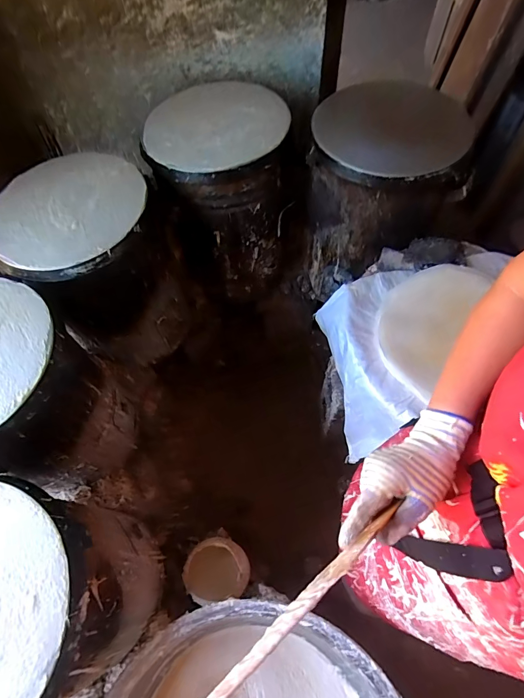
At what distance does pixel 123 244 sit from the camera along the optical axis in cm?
80.5

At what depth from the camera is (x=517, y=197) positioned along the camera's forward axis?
5.645 feet

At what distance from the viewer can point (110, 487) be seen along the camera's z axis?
0.95m

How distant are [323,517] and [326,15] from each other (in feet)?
5.16

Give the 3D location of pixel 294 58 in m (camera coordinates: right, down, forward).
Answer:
(0.097, -0.869, 1.188)

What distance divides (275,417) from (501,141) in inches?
72.00

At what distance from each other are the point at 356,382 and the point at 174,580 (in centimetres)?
83.5

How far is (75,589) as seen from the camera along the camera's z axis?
464mm

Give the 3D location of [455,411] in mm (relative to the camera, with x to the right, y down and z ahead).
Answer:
(208, 70, 380)

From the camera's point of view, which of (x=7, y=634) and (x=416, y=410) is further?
(x=416, y=410)

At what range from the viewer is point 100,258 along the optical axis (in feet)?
2.57

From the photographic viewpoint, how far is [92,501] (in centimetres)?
89.7

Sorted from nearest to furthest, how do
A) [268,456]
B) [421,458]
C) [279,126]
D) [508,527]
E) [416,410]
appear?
[508,527] < [421,458] < [416,410] < [279,126] < [268,456]

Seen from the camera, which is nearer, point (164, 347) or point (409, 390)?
point (409, 390)

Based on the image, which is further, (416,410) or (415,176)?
(415,176)

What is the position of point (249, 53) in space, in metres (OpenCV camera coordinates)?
(-0.039, -0.855, 1.148)

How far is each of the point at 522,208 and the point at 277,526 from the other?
1.78 m

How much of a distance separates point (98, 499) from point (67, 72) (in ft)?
4.17

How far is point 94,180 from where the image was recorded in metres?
0.86

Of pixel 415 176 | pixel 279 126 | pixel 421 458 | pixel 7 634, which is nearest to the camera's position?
pixel 421 458

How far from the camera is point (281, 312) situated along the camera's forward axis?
57.58 inches

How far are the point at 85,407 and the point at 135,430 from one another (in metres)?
0.26

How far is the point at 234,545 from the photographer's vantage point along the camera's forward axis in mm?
819
